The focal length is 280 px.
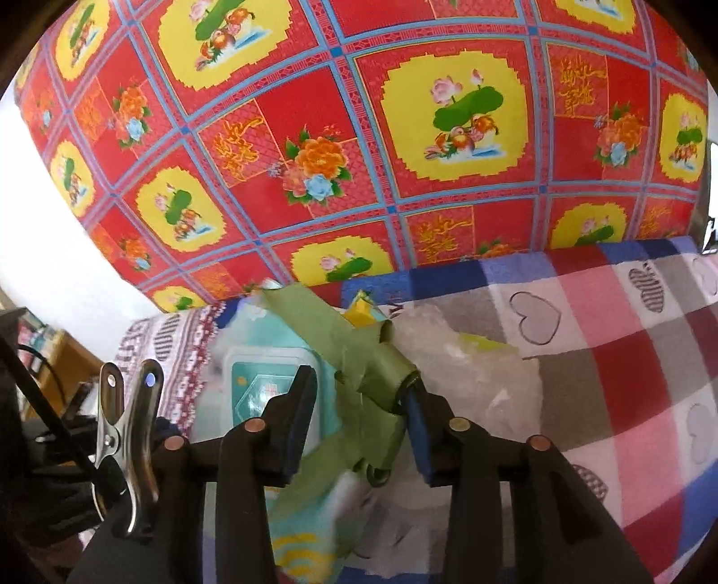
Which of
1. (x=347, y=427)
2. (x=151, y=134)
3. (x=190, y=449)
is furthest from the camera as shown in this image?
(x=151, y=134)

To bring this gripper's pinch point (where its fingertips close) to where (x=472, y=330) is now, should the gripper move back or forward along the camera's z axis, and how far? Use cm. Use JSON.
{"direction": "forward", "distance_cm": 9.1}

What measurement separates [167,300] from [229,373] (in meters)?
0.348

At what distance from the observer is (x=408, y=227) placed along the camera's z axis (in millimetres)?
255

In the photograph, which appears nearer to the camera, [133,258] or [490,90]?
[490,90]

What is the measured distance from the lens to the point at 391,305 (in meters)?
0.267

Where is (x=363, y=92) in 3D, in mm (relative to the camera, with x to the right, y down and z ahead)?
(3, -152, 160)

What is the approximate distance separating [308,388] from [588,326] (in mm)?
231

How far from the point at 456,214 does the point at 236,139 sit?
8.20 inches

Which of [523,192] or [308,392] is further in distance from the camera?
[523,192]

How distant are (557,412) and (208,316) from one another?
0.415m

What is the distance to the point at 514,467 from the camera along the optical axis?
2.46 inches

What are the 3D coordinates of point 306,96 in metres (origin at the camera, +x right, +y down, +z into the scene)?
(-0.040, -0.153, 0.163)

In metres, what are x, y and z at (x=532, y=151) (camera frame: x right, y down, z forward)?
(0.145, -0.126, 0.174)

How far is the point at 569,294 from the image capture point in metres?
0.202

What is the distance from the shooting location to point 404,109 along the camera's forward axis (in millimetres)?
168

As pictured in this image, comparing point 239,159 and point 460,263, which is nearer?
point 239,159

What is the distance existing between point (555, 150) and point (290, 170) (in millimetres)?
233

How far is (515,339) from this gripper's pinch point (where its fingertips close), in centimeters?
14.5

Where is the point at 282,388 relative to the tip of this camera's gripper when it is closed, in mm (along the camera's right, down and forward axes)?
(-43, 10, 11)

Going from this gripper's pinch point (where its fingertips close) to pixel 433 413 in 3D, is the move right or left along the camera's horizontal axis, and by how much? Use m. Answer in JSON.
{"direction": "right", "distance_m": 0.024}

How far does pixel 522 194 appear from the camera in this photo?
0.208 metres

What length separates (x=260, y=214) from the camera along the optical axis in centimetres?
25.4

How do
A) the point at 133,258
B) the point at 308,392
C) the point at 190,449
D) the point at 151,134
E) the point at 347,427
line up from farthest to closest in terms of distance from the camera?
the point at 133,258 → the point at 151,134 → the point at 347,427 → the point at 308,392 → the point at 190,449

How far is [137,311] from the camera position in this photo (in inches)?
17.08

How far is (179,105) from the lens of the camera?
15.6cm
